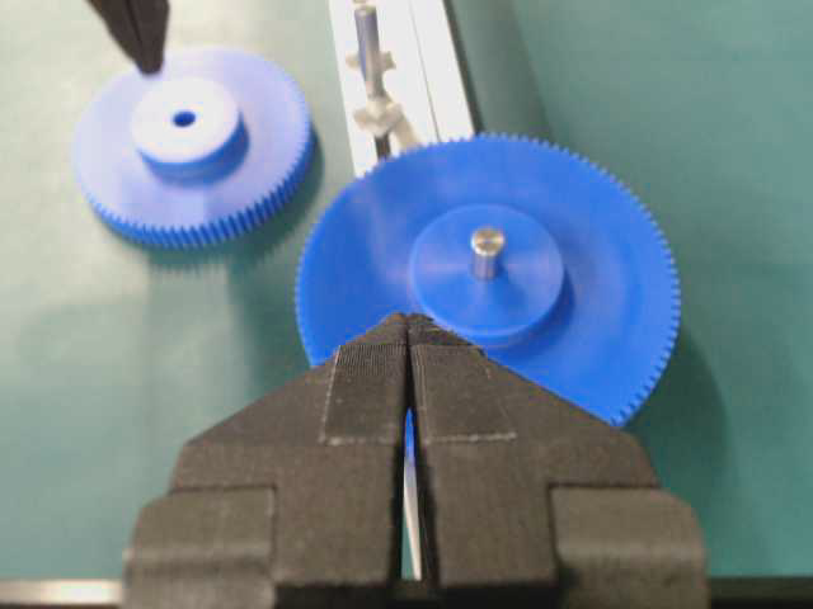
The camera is 323 mm above the table.
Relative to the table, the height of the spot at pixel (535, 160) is 51 mm.
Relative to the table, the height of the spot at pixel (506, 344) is 49 mm.
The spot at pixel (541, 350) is 47 mm above the table.
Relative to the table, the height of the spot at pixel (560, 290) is 57 mm.
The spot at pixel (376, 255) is 49 mm above the table.
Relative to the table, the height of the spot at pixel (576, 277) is 49 mm.
